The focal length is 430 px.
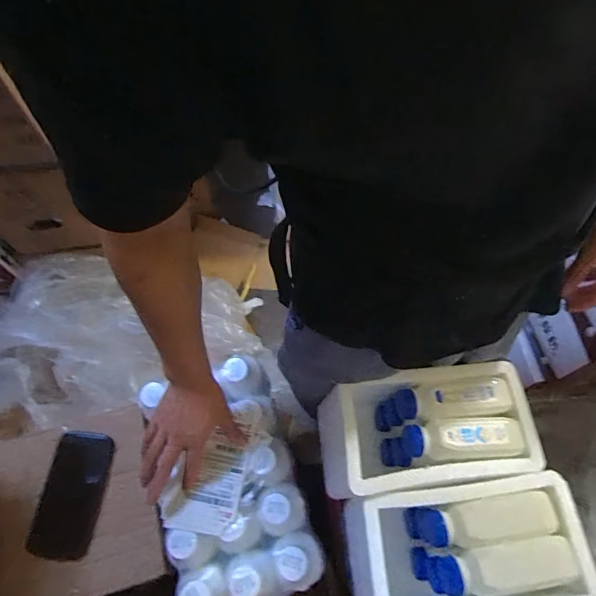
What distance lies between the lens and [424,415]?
562 mm

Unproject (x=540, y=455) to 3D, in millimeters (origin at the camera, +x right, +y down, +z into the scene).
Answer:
(308, 200, 545)

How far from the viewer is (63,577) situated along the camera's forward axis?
59.8 cm

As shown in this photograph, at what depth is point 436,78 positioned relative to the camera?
0.33 m

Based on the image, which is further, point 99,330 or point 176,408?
point 99,330

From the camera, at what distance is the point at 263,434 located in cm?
62.5

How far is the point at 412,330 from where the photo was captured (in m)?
0.43

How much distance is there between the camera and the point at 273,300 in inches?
54.62

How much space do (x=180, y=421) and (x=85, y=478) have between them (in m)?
0.24

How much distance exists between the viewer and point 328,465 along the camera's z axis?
24.26 inches

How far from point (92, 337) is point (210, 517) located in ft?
2.16

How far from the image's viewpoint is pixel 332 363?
51.3cm

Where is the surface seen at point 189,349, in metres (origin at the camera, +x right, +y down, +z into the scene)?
(-0.122, 0.058, 0.484)

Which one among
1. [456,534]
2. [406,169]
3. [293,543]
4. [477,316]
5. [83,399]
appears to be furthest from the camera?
[83,399]

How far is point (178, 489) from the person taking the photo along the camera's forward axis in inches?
22.95

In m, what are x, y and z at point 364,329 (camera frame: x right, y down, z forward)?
(0.069, 0.032, 0.442)

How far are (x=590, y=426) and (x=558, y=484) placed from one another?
60.0cm

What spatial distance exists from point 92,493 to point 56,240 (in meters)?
0.66

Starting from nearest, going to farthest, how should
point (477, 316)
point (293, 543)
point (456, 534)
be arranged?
point (477, 316) < point (456, 534) < point (293, 543)

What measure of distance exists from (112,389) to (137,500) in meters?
0.40

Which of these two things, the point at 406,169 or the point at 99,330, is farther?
the point at 99,330

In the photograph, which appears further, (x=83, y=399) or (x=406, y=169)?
(x=83, y=399)

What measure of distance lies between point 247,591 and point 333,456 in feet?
0.64
